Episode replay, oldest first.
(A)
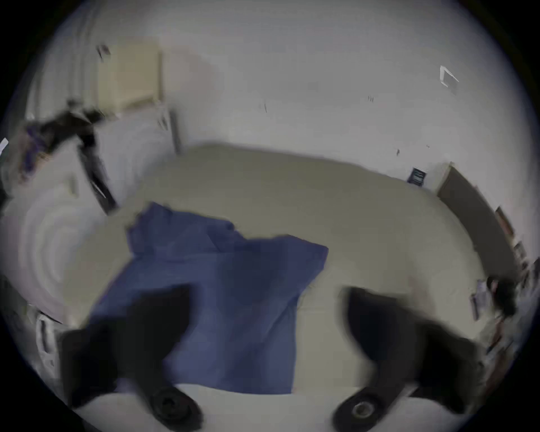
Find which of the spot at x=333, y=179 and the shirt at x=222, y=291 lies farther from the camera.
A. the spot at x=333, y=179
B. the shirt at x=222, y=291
A
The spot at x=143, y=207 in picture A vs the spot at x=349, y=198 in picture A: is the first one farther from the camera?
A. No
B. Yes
A
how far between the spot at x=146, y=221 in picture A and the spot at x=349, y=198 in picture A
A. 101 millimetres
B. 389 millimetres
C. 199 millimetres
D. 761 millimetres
D
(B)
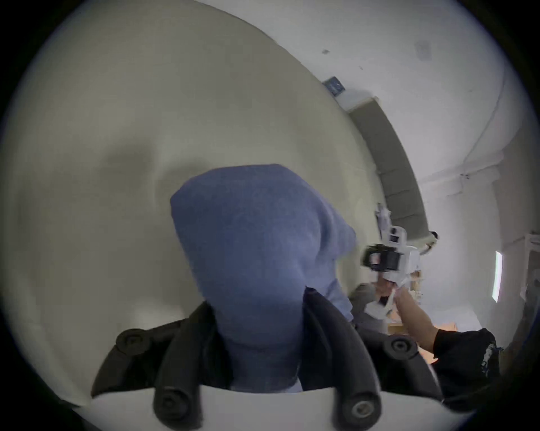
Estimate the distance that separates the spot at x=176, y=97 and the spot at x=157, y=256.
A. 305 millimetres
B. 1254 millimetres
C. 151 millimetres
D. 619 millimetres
C
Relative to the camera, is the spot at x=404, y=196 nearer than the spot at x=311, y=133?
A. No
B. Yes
A
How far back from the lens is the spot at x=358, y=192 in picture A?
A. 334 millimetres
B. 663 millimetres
B
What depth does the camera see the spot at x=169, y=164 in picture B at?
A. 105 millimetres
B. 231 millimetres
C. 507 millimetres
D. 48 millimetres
A
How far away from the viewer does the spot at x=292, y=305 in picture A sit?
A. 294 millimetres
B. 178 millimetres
A
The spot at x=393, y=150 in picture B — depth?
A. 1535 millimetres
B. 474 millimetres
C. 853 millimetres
C
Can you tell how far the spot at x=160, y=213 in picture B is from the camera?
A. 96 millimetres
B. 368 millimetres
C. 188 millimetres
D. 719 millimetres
A
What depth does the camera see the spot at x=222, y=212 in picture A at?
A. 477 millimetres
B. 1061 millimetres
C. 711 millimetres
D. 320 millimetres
A
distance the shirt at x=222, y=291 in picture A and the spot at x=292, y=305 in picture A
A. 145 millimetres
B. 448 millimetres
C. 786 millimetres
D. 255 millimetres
A
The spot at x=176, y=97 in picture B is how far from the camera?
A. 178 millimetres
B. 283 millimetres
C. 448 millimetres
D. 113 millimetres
D
